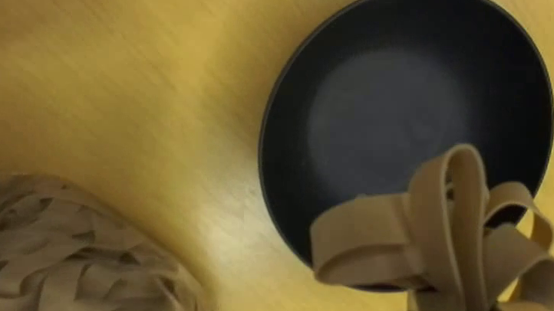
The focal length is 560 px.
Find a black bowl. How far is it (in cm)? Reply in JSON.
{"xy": [388, 116], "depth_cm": 35.9}
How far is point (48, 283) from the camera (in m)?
0.242
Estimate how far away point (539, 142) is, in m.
0.329
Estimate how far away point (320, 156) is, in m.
0.359
